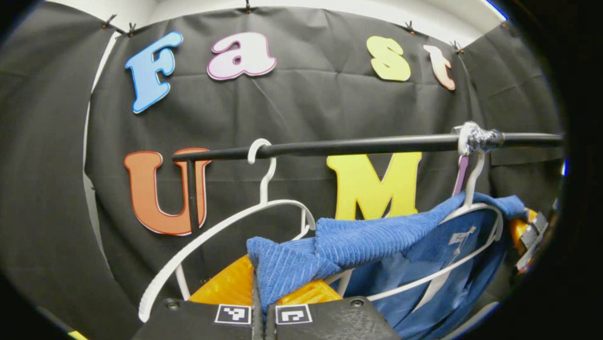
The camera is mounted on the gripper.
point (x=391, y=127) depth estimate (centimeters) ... 58.0
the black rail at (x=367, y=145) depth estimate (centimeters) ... 17.9
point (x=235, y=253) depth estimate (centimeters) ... 49.9
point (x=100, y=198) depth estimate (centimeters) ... 40.2
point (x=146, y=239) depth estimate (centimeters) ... 46.4
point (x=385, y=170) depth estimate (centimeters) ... 56.4
